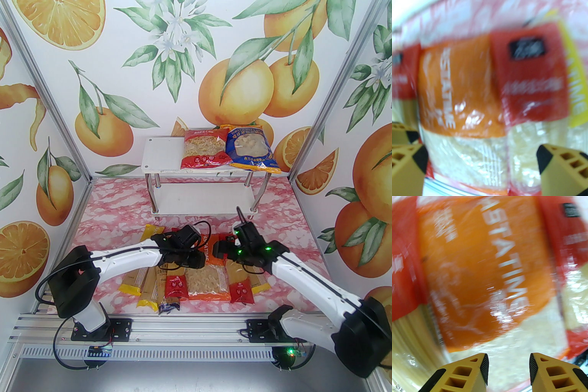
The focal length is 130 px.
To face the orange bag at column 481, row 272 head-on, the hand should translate 2.1 cm left and 4.1 cm up.
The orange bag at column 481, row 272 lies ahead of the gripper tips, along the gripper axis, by 7.6 cm.
